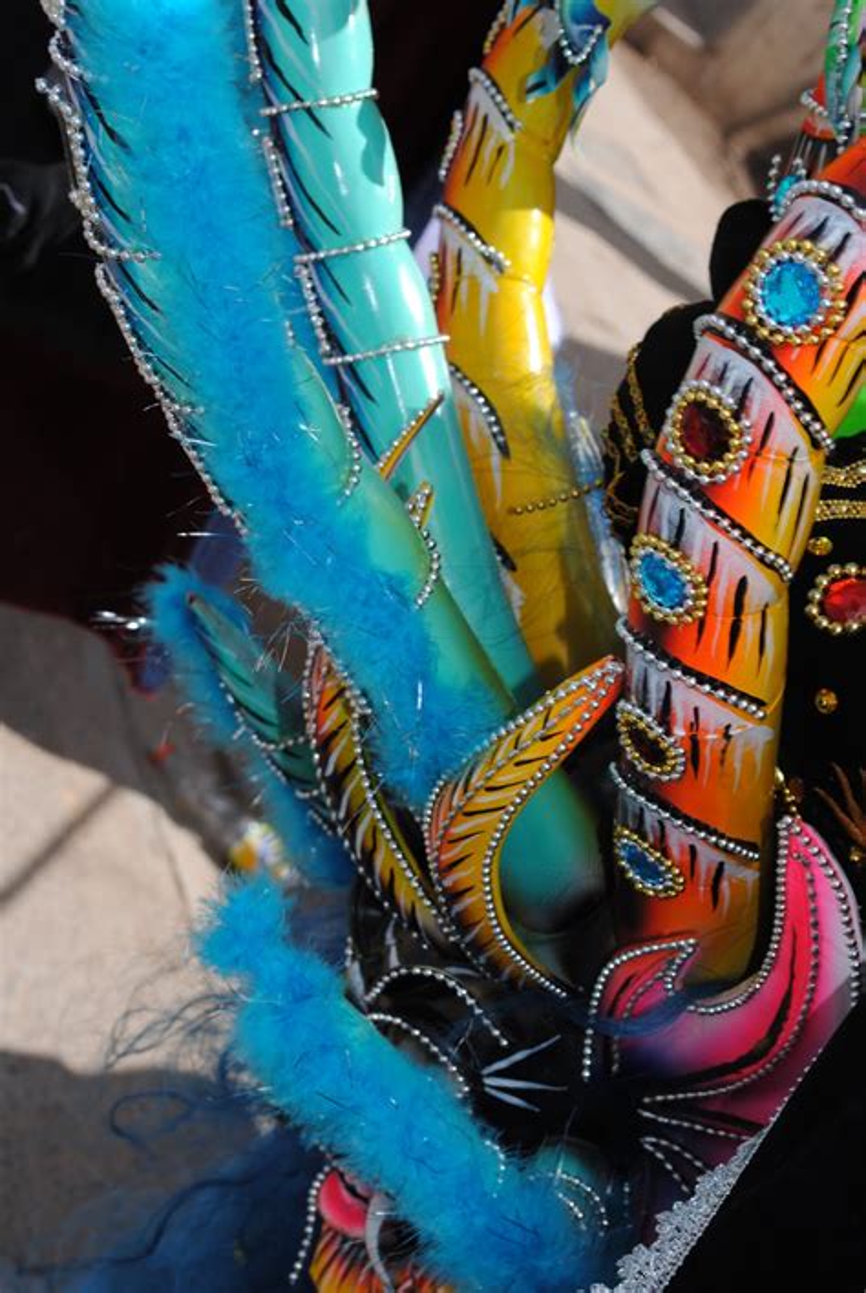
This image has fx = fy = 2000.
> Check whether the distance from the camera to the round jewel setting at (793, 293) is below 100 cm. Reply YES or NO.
YES
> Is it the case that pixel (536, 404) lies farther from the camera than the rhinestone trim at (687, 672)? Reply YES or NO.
YES
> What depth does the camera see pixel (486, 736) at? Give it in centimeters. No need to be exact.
63 cm
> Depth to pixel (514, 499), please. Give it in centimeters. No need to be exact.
70 cm
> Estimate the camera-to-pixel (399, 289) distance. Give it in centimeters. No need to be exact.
64 cm
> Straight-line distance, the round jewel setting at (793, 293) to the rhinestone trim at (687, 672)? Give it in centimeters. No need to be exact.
12 cm
